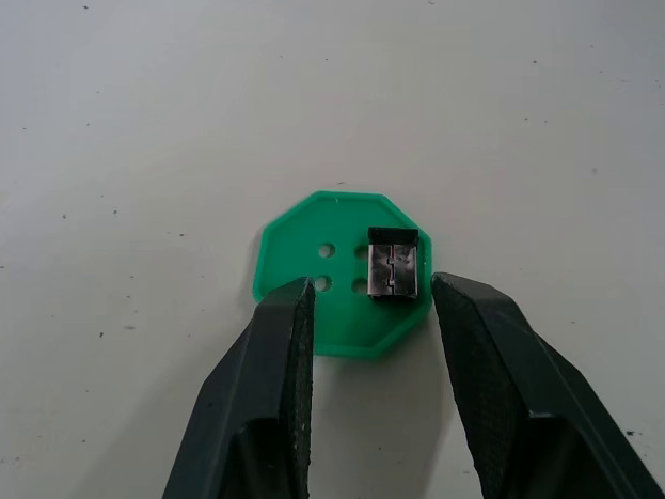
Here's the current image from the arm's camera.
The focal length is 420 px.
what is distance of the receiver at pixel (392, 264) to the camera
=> Roughly 11 centimetres from the viewpoint.
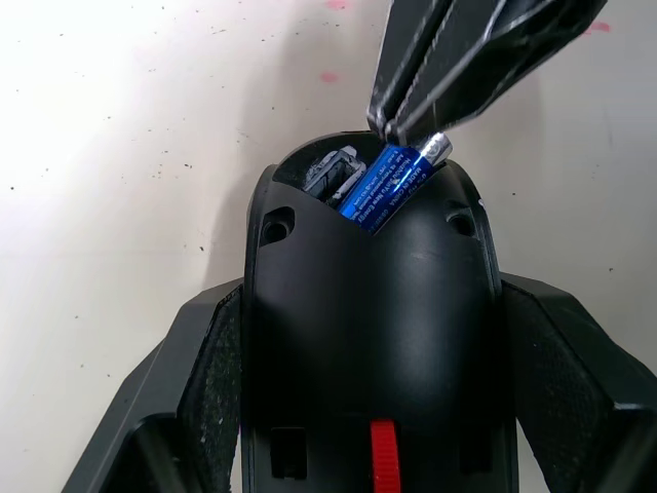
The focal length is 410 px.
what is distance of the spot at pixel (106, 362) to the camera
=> Roughly 10 centimetres from the viewpoint.
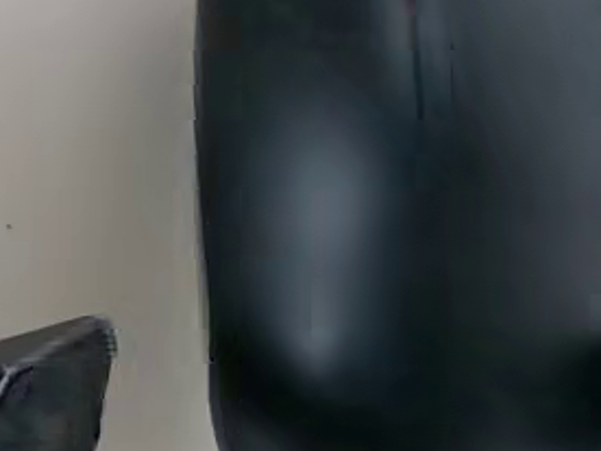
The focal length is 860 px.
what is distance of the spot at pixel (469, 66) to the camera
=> Roughly 11 centimetres from the viewpoint.
